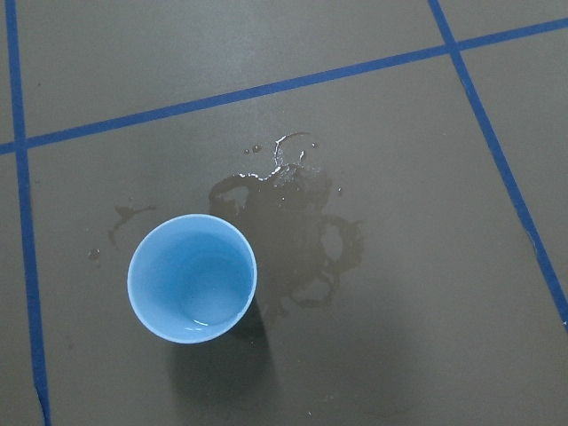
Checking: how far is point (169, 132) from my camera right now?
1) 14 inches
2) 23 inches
1) 14 inches
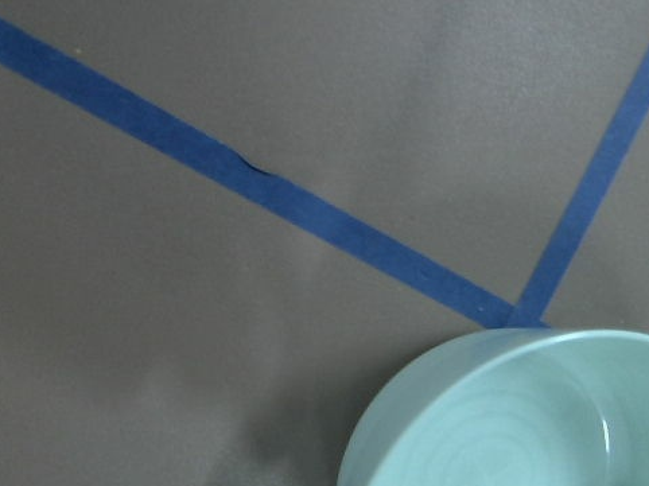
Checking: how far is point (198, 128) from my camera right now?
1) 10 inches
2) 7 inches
2) 7 inches
